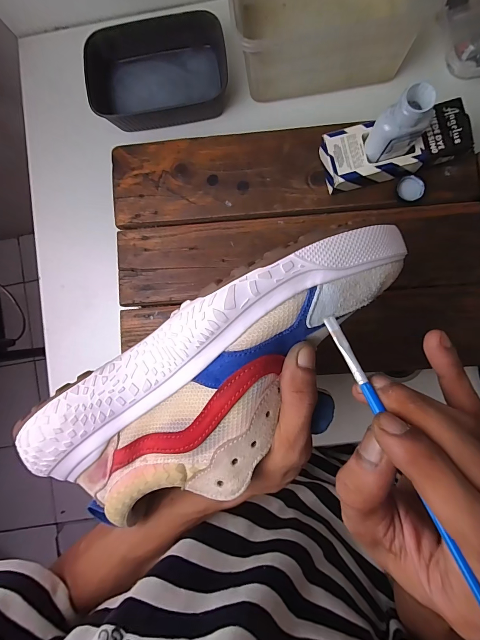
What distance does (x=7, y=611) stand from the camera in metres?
0.242

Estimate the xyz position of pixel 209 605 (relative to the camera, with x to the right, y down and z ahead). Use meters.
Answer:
(-0.020, 0.192, 0.226)

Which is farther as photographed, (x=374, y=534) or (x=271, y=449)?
(x=271, y=449)

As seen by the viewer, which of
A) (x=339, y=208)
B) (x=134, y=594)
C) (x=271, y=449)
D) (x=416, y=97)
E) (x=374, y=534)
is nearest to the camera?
(x=374, y=534)

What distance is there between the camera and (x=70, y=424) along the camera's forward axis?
0.683 feet

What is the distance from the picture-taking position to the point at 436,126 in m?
0.311

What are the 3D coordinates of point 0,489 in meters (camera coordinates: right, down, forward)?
(-0.933, 0.656, 1.306)

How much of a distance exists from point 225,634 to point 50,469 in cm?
15.0

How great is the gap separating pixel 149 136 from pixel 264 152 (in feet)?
0.830

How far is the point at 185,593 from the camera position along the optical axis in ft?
0.754

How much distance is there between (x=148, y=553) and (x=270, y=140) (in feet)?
1.374

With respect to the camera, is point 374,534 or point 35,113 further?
point 35,113

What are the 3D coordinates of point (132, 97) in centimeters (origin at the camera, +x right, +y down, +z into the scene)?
(-14.1, -29.4, 41.6)

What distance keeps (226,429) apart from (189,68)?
45.2cm

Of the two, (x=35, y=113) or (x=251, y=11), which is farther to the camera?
(x=35, y=113)

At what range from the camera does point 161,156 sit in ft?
1.233

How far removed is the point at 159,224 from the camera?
1.256 ft

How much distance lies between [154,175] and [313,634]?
0.444 m

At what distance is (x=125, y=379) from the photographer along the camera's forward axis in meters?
0.211

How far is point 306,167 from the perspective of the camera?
35.7 centimetres

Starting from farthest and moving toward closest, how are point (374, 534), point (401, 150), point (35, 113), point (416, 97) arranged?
1. point (35, 113)
2. point (401, 150)
3. point (416, 97)
4. point (374, 534)

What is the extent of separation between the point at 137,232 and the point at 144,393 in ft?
0.778

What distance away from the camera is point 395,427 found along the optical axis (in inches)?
5.30
